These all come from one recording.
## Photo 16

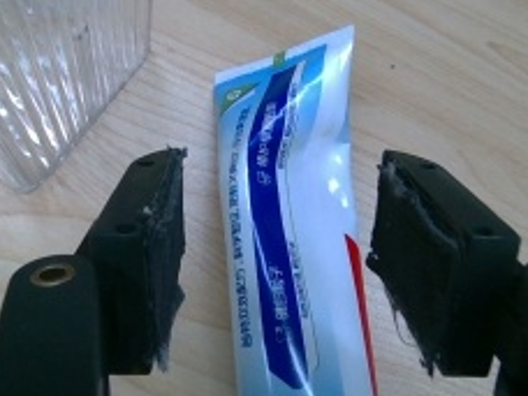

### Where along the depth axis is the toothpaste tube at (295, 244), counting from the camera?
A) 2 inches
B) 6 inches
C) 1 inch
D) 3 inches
B)

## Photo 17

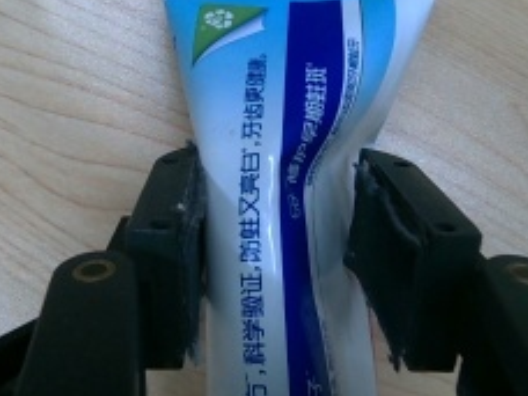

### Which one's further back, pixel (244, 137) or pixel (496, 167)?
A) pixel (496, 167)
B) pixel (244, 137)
A)

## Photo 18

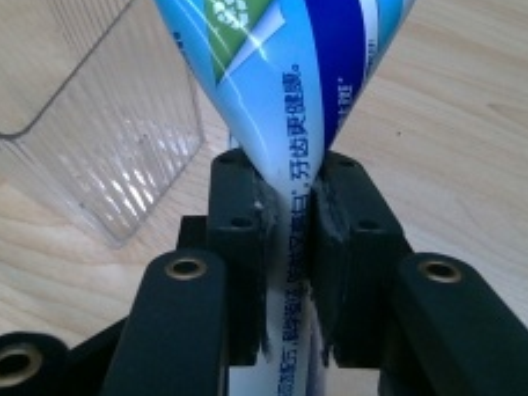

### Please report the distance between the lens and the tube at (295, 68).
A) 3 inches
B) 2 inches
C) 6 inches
A)

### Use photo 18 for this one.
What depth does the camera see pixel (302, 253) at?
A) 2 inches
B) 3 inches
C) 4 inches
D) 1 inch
C)

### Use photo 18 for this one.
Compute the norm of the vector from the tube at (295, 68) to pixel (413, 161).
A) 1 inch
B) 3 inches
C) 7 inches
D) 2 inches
C)

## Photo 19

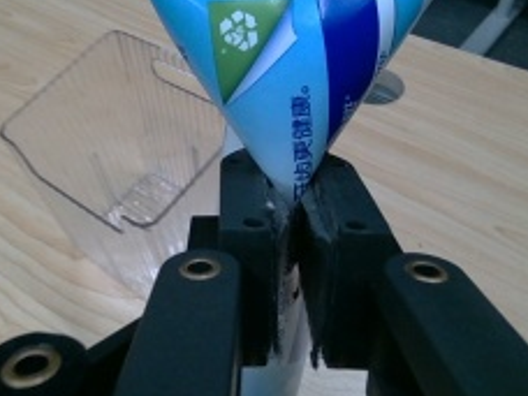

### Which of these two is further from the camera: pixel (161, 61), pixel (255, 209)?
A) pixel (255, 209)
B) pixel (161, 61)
B)

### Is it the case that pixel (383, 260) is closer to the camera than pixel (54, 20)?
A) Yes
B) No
A)

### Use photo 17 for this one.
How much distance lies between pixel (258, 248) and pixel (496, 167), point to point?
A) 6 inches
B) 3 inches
B)

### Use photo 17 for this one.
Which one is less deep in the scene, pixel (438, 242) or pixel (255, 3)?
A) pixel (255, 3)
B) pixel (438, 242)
B)

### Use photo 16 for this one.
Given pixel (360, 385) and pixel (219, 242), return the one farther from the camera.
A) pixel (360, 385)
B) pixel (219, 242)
B)

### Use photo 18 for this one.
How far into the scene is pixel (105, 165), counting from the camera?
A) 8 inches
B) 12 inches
A)

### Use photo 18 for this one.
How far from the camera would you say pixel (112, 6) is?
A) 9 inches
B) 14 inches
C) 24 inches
A)

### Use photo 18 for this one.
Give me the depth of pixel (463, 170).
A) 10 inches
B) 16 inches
A)

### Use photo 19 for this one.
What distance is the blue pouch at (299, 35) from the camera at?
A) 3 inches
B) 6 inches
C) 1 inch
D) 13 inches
A)

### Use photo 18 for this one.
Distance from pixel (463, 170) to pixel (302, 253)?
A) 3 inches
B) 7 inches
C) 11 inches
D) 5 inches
B)

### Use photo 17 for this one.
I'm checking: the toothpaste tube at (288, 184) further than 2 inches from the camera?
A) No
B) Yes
B)

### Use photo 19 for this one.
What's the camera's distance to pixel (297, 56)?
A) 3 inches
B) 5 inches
A)

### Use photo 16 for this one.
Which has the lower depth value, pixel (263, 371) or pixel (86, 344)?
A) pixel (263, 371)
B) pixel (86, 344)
B)

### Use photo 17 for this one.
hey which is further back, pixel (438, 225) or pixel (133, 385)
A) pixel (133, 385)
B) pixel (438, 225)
B)

